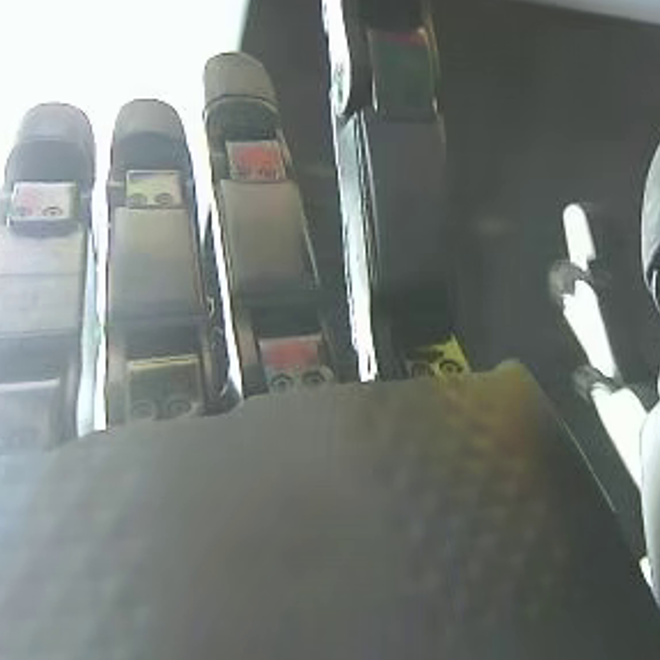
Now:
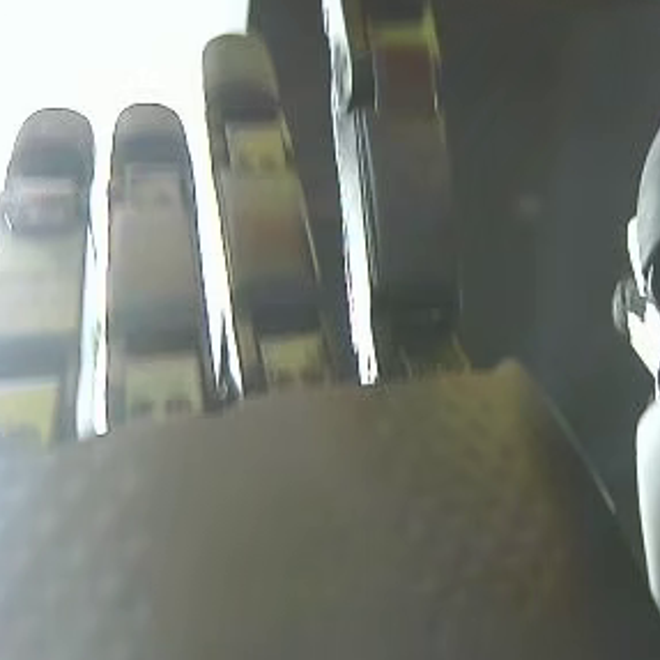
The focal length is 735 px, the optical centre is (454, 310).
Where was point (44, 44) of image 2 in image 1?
out of view
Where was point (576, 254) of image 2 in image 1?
[525, 251]
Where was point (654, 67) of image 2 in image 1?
[612, 85]
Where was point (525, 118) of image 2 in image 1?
[490, 120]
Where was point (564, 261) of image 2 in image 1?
[514, 257]
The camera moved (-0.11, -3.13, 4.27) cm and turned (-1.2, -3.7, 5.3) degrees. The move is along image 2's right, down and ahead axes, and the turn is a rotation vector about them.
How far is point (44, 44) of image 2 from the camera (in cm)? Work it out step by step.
Match in image 1: out of view, so can't triangulate
Depth ~ 38.1 cm
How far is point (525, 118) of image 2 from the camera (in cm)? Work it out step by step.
Match in image 1: (490, 120)
Lens distortion: small
Corrected for the turn = (490, 120) rotated by (1.2, 3.7, -5.3) degrees = (519, 98)
Parallax in y = 98 - 118 = -20 px
Pixels from centre = 98 - 310 = -212 px
Depth = (focal length * move down - pixels from centre * move ahead) / parallax = (735 * (-3.13) - (-212) * 4.27) / (-20) = (-2300.55 - (-905.24)) / (-20) = -1395.31 / (-20) = 69.8 cm
